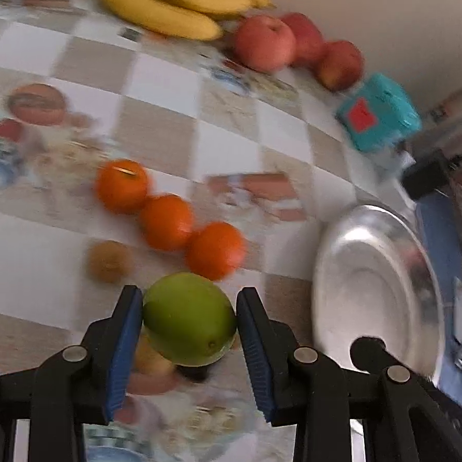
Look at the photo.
> A gripper sweeps horizontally across the image from the left edge to the right edge. Which does it pass first, the green apple or the brown fruit at pixel (x=107, y=261)?
the brown fruit
> If the robot finishes with the brown fruit at pixel (x=107, y=261) and moves on to the green apple, is its sideways motion in the image to the left or right?
right
> Suppose the green apple and the brown fruit at pixel (x=107, y=261) were aligned directly in front of the lens, one behind the other. Which would hide the other, the green apple or the brown fruit at pixel (x=107, y=261)?
the green apple
